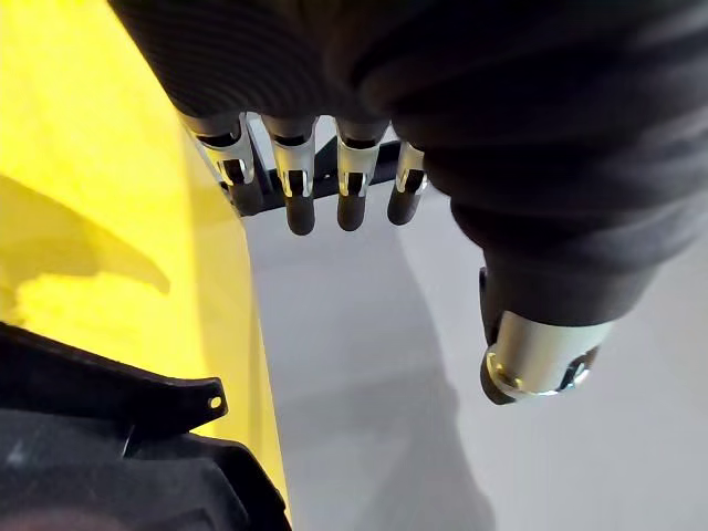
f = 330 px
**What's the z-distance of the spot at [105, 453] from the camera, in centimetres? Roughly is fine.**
About 9 centimeters

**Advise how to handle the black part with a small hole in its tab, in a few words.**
Grip its body, not the thin tab.

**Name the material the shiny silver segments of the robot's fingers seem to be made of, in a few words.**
Polished metal.

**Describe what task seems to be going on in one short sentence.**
A robotic hand is held open over a pale surface beside a yellow object, but the exact task isn't clear.

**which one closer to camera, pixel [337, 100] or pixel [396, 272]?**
Pixel [337, 100]

